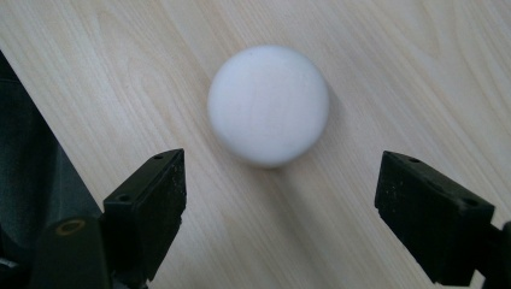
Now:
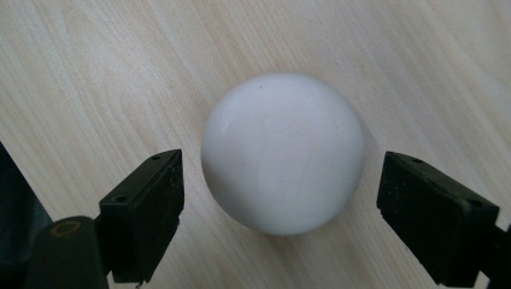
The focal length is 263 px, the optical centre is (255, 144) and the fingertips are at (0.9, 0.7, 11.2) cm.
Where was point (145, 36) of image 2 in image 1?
[160, 30]
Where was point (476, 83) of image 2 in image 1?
[414, 58]
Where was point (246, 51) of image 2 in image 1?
[238, 39]
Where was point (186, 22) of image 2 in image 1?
[192, 19]
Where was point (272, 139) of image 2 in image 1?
[260, 90]
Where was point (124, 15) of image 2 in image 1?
[144, 15]
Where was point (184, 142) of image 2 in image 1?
[193, 113]
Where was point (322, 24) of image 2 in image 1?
[295, 18]
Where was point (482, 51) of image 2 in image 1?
[416, 34]
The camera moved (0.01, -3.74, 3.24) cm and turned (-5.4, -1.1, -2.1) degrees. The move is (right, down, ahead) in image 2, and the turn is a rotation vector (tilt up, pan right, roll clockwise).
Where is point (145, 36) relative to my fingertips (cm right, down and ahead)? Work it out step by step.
Same point in image 1: (160, 30)
Lens distortion: small
With the camera's turn undone = (160, 30) rotated by (5.4, 1.1, 2.1) degrees = (166, -3)
Disparity in y = -3 - 36 = -39 px
Pixels from centre = -3 - 144 = -147 px
Depth = (focal length · move down - pixels from centre · move ahead) / disparity = (263 · (-3.74) - (-147) · 3.24) / (-39) = (-983.62 - (-476.28)) / (-39) = -507.34 / (-39) = 13.0 cm
Right of the camera = (x - centre x) · depth / focal length = (145 - 255) · 13.0 / 263 = -5.4 cm
Down from the camera = (y - centre y) · depth / focal length = (36 - 144) · 13.0 / 263 = -5.3 cm
Offset = (right, down, depth) - fingertips = (-5.4, -5.3, 13.0) - (0.9, 0.7, 11.2) = (-6.3, -6.0, 1.8) cm
Would closing now pinch that exact spot? no
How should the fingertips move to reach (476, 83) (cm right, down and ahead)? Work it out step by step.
Same point in image 1: (414, 58)
Lens distortion: small
With the camera's turn undone = (414, 58) rotated by (5.4, 1.1, 2.1) degrees = (431, 35)
Disparity in y = 35 - 83 = -48 px
Pixels from centre = 35 - 144 = -109 px
Depth = (focal length · move down - pixels from centre · move ahead) / disparity = (263 · (-3.74) - (-109) · 3.24) / (-48) = (-983.62 - (-353.16)) / (-48) = -630.46 / (-48) = 13.1 cm
Right of the camera ≈ 11.2 cm
Down from the camera ≈ -3.1 cm
Offset = (right, down, depth) - fingertips = (11.2, -3.1, 13.1) - (0.9, 0.7, 11.2) = (10.3, -3.8, 1.9) cm
Would closing now pinch that exact spot? no
